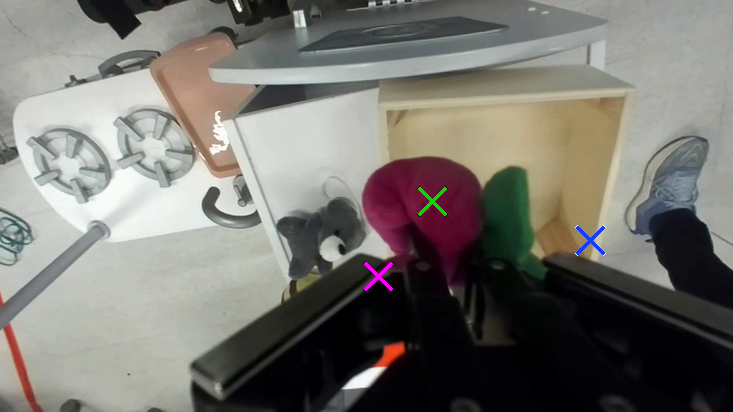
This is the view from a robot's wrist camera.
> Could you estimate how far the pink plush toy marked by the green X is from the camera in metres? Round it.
Maybe 0.14 m.
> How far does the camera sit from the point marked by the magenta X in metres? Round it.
It's 0.12 m away.
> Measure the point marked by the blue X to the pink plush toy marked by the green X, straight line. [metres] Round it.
roughly 0.16 m
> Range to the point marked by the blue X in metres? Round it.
0.26 m, roughly.
